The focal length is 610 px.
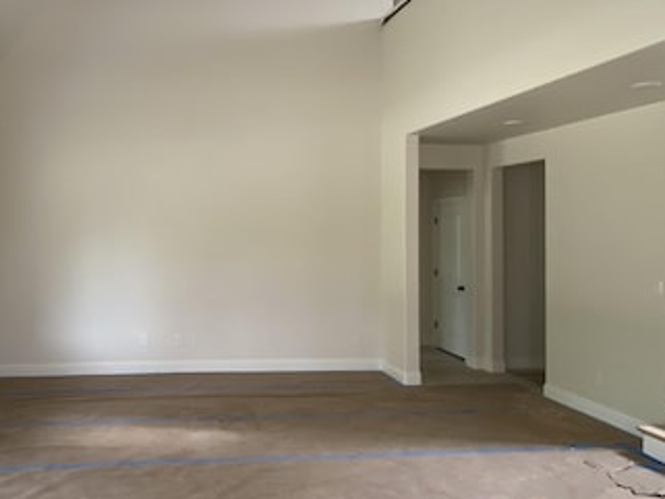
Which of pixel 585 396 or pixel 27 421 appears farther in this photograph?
pixel 585 396

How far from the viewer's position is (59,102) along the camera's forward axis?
5700 mm

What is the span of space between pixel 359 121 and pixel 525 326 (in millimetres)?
2951

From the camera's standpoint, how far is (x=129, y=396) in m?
5.24

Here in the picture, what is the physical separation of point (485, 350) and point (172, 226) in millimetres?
3631

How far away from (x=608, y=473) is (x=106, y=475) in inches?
121

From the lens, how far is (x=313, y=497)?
3497 mm

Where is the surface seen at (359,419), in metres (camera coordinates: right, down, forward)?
(0.16, 1.34, 5.02)

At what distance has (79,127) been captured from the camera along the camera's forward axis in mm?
5768

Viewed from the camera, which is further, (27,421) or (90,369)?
(90,369)

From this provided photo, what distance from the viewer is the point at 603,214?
537cm

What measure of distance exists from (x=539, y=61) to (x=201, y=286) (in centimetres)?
375

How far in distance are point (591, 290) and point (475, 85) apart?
6.57 ft

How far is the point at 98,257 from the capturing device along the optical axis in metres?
5.89

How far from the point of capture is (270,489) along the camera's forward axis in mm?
3554

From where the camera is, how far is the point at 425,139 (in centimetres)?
674

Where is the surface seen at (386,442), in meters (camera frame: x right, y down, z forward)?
(0.33, 1.35, 4.54)

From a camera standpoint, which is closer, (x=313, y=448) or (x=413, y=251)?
(x=313, y=448)

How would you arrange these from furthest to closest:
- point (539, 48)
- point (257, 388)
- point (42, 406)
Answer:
1. point (257, 388)
2. point (42, 406)
3. point (539, 48)

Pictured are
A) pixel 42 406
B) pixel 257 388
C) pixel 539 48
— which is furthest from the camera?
pixel 257 388

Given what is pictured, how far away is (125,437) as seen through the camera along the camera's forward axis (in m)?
4.21

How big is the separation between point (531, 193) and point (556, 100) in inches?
111

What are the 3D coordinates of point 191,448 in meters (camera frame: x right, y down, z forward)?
(-0.99, 1.35, 4.10)
